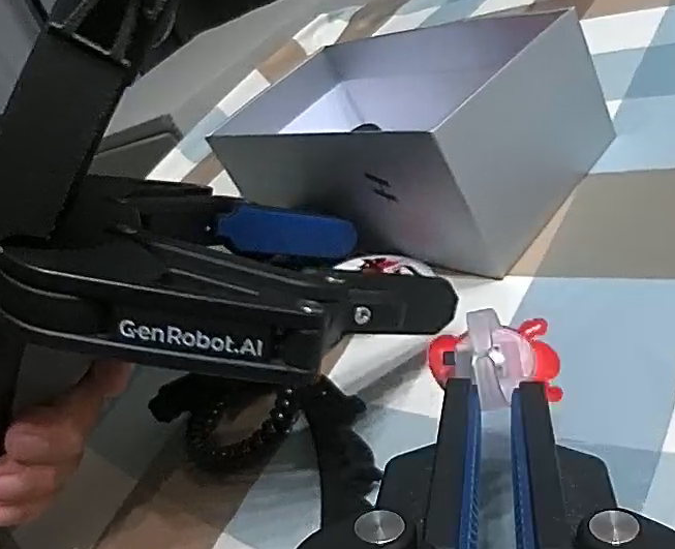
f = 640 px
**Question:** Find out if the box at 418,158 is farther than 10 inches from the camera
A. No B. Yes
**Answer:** A

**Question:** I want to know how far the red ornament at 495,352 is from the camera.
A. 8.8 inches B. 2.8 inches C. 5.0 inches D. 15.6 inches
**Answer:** C

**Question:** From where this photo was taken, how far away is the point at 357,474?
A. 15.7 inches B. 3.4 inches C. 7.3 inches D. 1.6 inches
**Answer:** C

